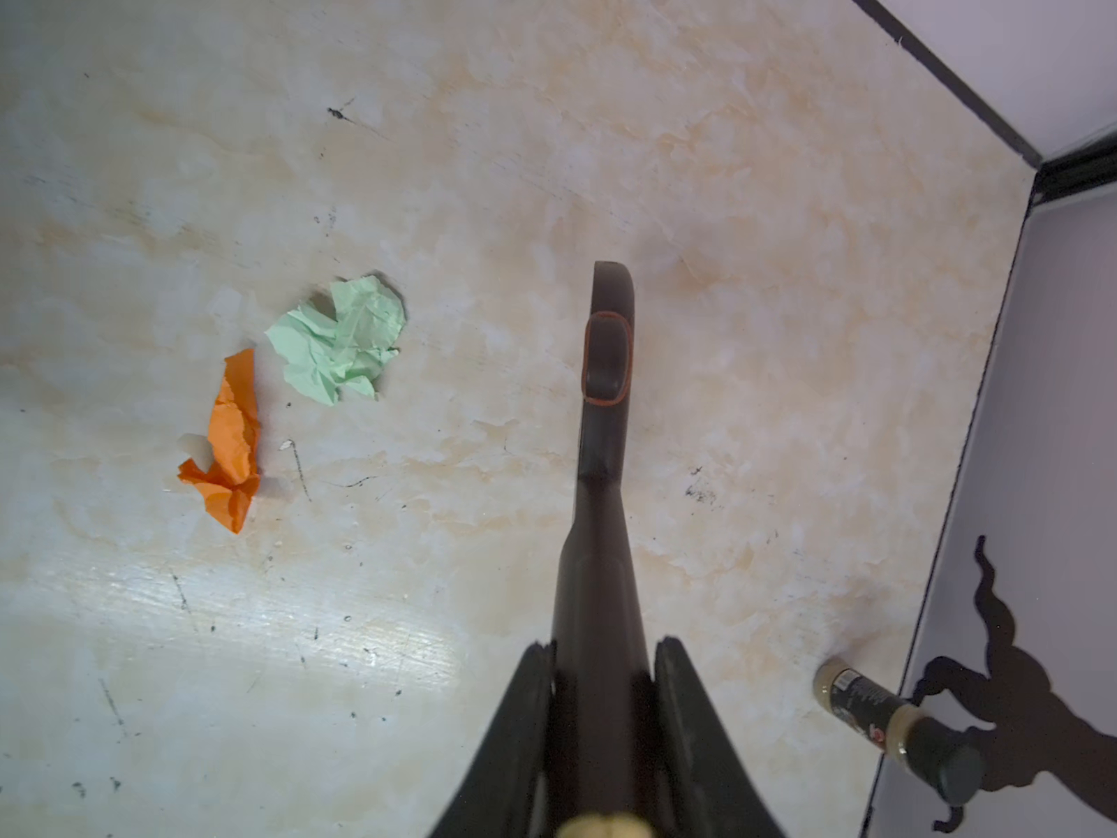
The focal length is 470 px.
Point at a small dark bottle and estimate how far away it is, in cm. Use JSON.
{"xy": [913, 737], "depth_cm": 31.4}
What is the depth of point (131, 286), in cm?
24.1
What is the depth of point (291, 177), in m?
0.264
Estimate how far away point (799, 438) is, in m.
0.383
